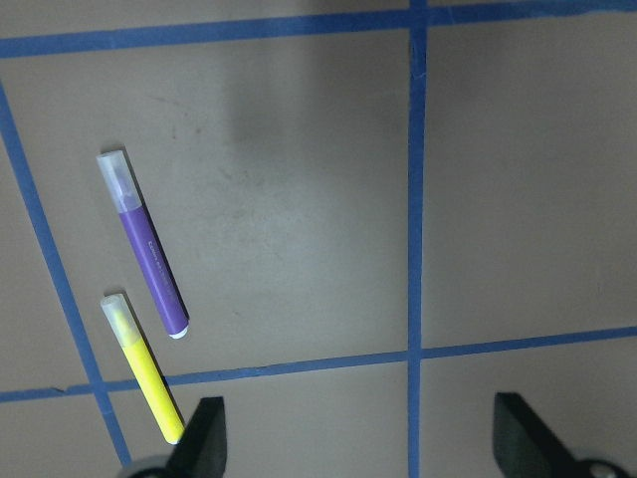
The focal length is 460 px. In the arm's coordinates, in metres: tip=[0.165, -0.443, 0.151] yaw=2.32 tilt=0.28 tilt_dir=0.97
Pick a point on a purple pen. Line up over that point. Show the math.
Purple pen: pixel (113, 166)
Spot straight below the gripper: (325, 235)
Offset right in the picture ≈ -0.127 m
Offset up in the picture ≈ 0.053 m
Picture right, in the arm's axes = (cos(yaw), sin(yaw)) = (cos(2.32), sin(2.32)) = (-0.681, 0.732)
Picture up, in the arm's axes = (-sin(yaw), cos(yaw)) = (-0.732, -0.681)
Move = offset right * picture right + offset up * picture up = -0.127 * (-0.681, 0.732) + 0.053 * (-0.732, -0.681) = (0.048, -0.129) m
New position = tip + move = (0.165, -0.443) + (0.048, -0.129) = (0.213, -0.572) m
Distance to move = sqrt(0.048^2 + (-0.129)^2) = 0.138 m
Lined up before moving (within 0.02 m)? 0.138 >= 0.02, so no
